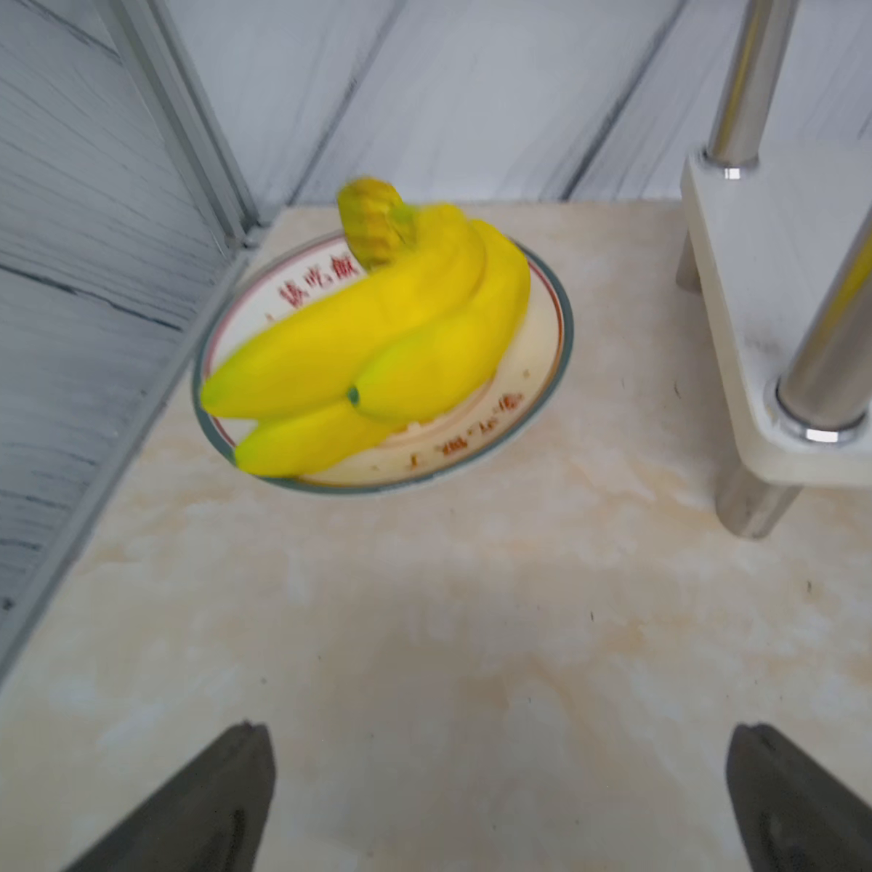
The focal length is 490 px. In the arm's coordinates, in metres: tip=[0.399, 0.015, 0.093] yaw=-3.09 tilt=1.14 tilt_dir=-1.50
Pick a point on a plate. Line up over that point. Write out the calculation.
Plate: pixel (431, 449)
Going straight down, the gripper lands at: (498, 795)
Gap right in the picture ≈ -0.028 m
Gap up in the picture ≈ 0.125 m
Picture right, in the arm's axes = (cos(yaw), sin(yaw)) = (cos(-3.09), sin(-3.09)) = (-0.999, -0.052)
Picture up, in the arm's axes = (-sin(yaw), cos(yaw)) = (0.052, -0.999)
Move = gap right · picture right + gap up · picture up = -0.028 · (-0.999, -0.052) + 0.125 · (0.052, -0.999) = (0.034, -0.123) m
New position = tip + move = (0.399, 0.015) + (0.034, -0.123) = (0.433, -0.108) m
Distance to move = √(0.034² + (-0.123)²) = 0.128 m
Lined up to begin with (within 0.02 m)? 0.128 ≥ 0.02, so no
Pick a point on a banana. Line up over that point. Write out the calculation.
Banana: pixel (426, 373)
Going straight down, the gripper lands at: (498, 795)
Gap right in the picture ≈ -0.024 m
Gap up in the picture ≈ 0.126 m
Picture right, in the arm's axes = (cos(yaw), sin(yaw)) = (cos(-3.09), sin(-3.09)) = (-0.999, -0.052)
Picture up, in the arm's axes = (-sin(yaw), cos(yaw)) = (0.052, -0.999)
Move = gap right · picture right + gap up · picture up = -0.024 · (-0.999, -0.052) + 0.126 · (0.052, -0.999) = (0.031, -0.125) m
New position = tip + move = (0.399, 0.015) + (0.031, -0.125) = (0.430, -0.110) m
Distance to move = √(0.031² + (-0.125)²) = 0.129 m
Lined up to begin with (within 0.02 m)? 0.129 ≥ 0.02, so no
